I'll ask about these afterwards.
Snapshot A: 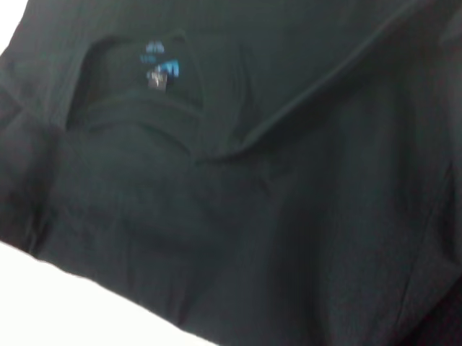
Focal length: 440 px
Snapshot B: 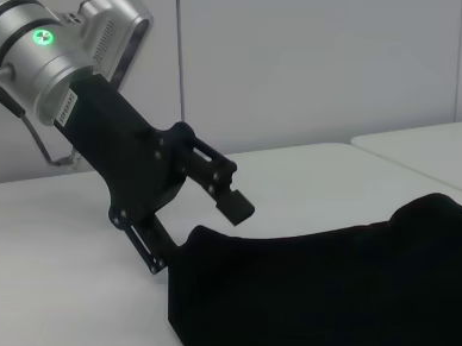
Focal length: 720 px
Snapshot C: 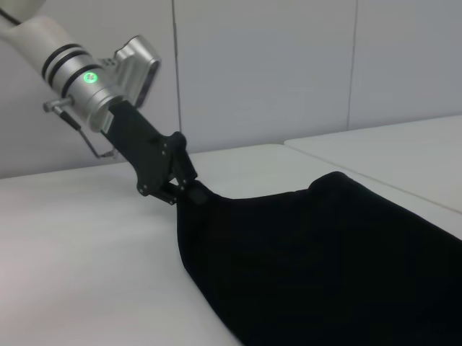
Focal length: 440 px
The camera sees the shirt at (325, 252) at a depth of 432 mm.
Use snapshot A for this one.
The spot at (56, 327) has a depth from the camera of 336 mm.
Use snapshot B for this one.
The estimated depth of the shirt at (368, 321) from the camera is 446 mm.
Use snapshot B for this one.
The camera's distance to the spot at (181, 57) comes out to 823 mm.
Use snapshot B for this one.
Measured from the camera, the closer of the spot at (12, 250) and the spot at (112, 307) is the spot at (112, 307).
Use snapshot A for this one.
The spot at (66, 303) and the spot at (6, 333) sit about 79 mm from each other.
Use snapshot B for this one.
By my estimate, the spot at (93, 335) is 453 mm from the camera.
